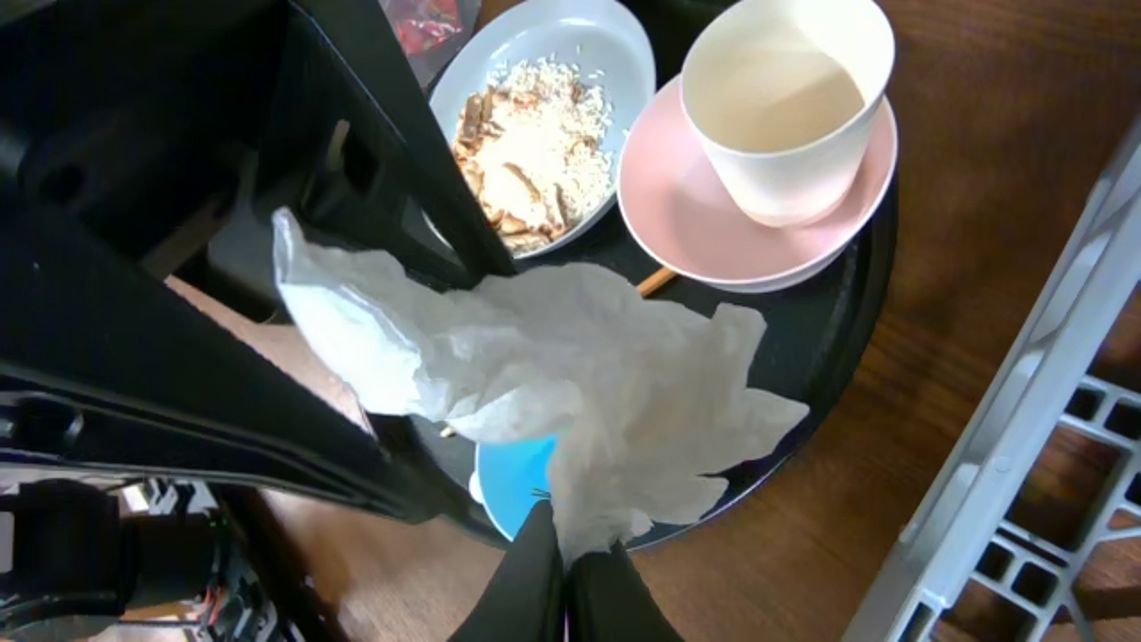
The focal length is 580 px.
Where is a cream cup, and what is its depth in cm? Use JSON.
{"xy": [781, 54], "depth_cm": 24.3}
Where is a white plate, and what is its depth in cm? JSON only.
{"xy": [580, 29], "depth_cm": 38.3}
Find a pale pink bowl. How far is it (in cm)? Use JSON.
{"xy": [690, 229], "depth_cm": 29.7}
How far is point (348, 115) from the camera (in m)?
0.11
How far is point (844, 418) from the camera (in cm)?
26.3
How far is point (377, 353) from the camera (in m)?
0.09
